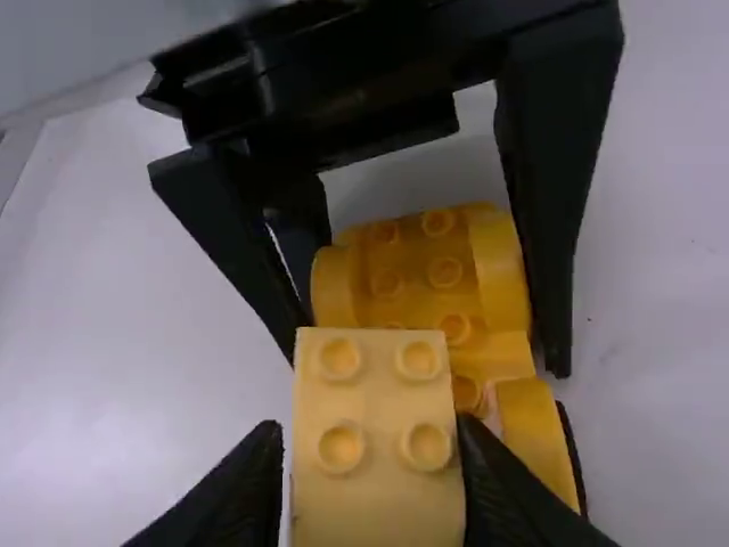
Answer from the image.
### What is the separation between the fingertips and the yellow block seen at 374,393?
About 1.6 centimeters straight-line.

